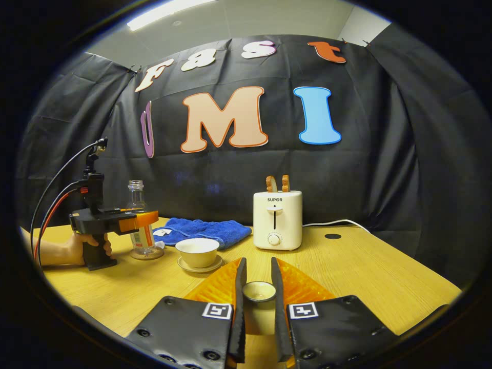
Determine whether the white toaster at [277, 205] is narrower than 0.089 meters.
no

